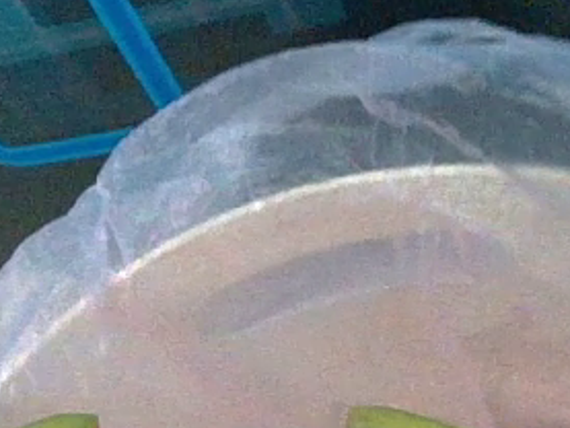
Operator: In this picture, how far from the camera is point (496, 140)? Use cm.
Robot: 18.6 centimeters.
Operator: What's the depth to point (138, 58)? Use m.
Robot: 0.372 meters.
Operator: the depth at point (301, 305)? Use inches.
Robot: 9.4 inches.
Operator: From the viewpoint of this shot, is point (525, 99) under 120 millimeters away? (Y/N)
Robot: N.
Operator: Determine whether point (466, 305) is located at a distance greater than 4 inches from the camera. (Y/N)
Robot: Y.
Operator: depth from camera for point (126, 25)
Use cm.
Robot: 35.3 centimeters.
